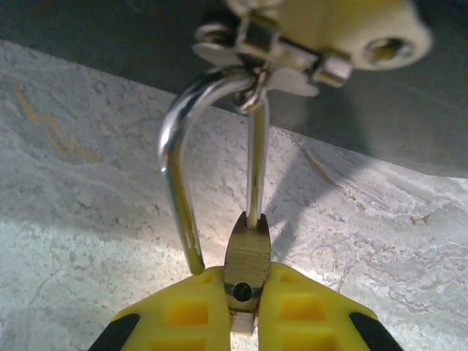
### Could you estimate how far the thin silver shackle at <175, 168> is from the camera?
2.1 inches.

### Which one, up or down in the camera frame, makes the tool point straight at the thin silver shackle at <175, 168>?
Up.

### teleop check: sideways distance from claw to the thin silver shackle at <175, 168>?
Left by 0.5 inches.

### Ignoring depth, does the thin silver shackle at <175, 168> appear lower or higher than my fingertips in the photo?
Higher.

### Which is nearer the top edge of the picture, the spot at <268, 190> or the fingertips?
The spot at <268, 190>.

